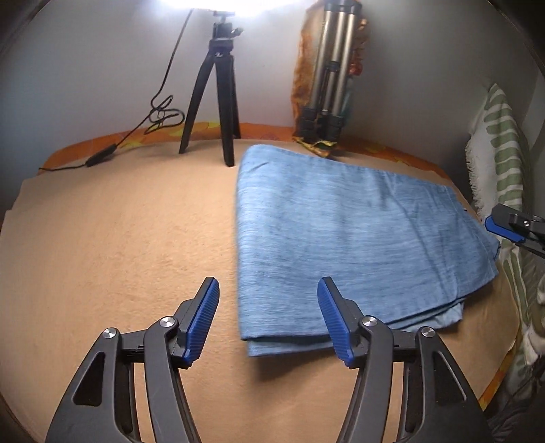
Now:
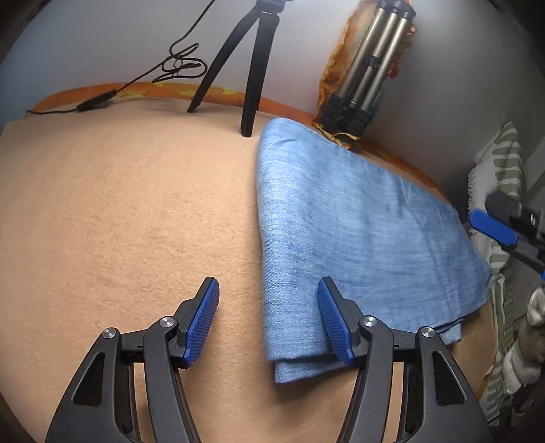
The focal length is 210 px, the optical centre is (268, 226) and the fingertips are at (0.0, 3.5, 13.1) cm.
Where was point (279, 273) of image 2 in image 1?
[246, 276]
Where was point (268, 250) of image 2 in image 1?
[240, 261]
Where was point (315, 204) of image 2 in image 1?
[286, 216]
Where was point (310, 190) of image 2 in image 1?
[280, 205]
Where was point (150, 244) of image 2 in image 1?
[161, 267]
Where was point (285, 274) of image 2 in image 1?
[251, 277]
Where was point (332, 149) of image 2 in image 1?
[306, 162]
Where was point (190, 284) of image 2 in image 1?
[192, 292]
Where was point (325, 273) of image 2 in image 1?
[292, 273]
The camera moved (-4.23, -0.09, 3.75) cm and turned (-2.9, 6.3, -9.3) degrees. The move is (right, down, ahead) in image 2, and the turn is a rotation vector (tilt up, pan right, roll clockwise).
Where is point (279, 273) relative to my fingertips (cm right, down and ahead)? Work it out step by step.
Same point in image 1: (246, 276)
Lens distortion: small
Corrected for the turn = (246, 276) rotated by (2.9, -6.3, 9.3) degrees = (216, 260)
Disparity in x = 216 - 279 = -63 px
Pixels from centre = 216 - 268 = -52 px
Depth = (focal length × move right - pixels from centre × move ahead) / disparity = (210 × (-4.23) - (-52) × 3.75) / (-63) = (-888.3 - (-195)) / (-63) = -693.3 / (-63) = 11.0 cm
Right of the camera = (x - centre x) × depth / focal length = (279 - 268) × 11.0 / 210 = 0.6 cm
Down from the camera = (y - centre y) × depth / focal length = (273 - 226) × 11.0 / 210 = 2.5 cm
Offset = (right, down, depth) - fingertips = (0.6, 2.5, 11.0) - (0.0, 3.5, 13.1) = (0.6, -1.0, -2.1) cm
Between the fingers? maybe
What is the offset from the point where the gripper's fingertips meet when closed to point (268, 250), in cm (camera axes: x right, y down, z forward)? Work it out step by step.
Same point in image 1: (240, 261)
Lens distortion: small
Corrected for the turn = (240, 261) rotated by (2.9, -6.3, 9.3) degrees = (212, 244)
Disparity in x = 212 - 268 = -56 px
Pixels from centre = 212 - 268 = -56 px
Depth = (focal length × move right - pixels from centre × move ahead) / disparity = (210 × (-4.23) - (-56) × 3.75) / (-56) = (-888.3 - (-210)) / (-56) = -678.3 / (-56) = 12.1 cm
Right of the camera = (x - centre x) × depth / focal length = (268 - 268) × 12.1 / 210 = 0.0 cm
Down from the camera = (y - centre y) × depth / focal length = (250 - 226) × 12.1 / 210 = 1.4 cm
Offset = (right, down, depth) - fingertips = (0.0, 1.4, 12.1) - (0.0, 3.5, 13.1) = (0.0, -2.1, -1.0) cm
Between the fingers? no
